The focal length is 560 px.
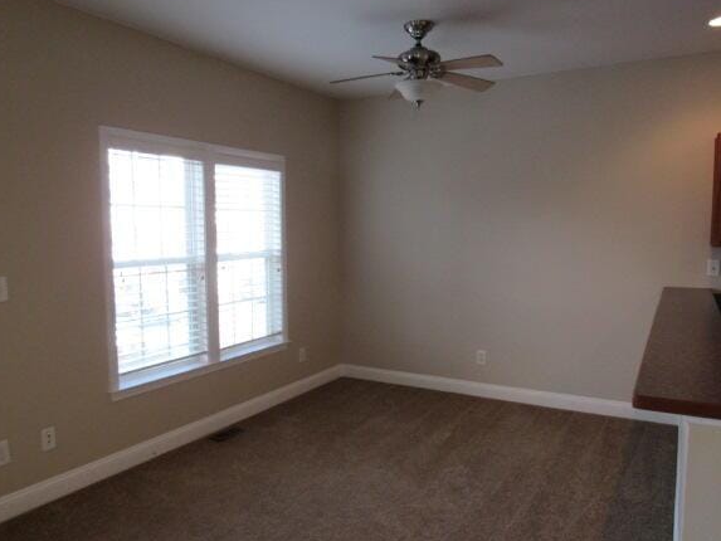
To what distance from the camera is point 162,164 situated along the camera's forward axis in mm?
3439

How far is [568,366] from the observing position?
433 centimetres

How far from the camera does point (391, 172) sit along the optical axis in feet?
16.2

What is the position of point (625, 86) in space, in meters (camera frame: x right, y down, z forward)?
(1.86, -1.29, 4.00)

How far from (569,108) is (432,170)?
1.14m

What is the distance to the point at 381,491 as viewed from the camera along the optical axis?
3.04 m

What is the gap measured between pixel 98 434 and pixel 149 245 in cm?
112

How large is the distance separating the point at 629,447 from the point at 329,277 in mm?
2745

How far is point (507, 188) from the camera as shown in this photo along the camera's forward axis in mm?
4451

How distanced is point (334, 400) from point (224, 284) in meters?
1.36

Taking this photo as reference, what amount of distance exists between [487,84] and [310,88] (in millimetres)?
2023

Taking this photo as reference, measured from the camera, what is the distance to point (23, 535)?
8.40 ft

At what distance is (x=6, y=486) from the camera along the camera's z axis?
8.87ft

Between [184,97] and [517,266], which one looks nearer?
[184,97]

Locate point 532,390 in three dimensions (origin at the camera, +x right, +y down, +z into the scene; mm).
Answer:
(1370, 958, 4477)

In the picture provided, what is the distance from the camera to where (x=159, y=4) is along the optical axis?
2.87 metres

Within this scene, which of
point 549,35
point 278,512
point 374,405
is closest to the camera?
point 278,512

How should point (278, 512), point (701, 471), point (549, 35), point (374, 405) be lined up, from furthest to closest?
1. point (374, 405)
2. point (549, 35)
3. point (278, 512)
4. point (701, 471)

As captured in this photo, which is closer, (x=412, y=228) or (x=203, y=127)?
(x=203, y=127)

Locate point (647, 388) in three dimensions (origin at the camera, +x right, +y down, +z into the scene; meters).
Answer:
(0.73, 0.30, 1.43)

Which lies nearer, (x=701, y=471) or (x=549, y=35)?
(x=701, y=471)

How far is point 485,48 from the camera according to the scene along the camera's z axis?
363 cm

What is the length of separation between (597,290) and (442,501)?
6.96ft
